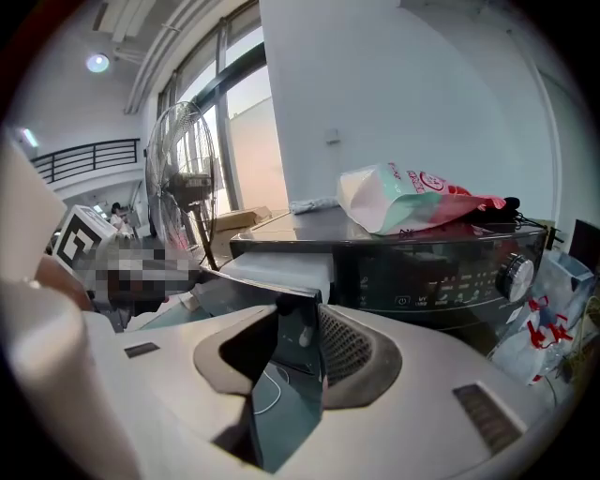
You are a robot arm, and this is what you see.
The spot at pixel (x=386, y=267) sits 0.144 m from the camera.
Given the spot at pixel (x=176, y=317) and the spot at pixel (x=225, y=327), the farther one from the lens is the spot at pixel (x=176, y=317).
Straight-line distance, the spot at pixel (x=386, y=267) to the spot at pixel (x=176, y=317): 1.808 m.
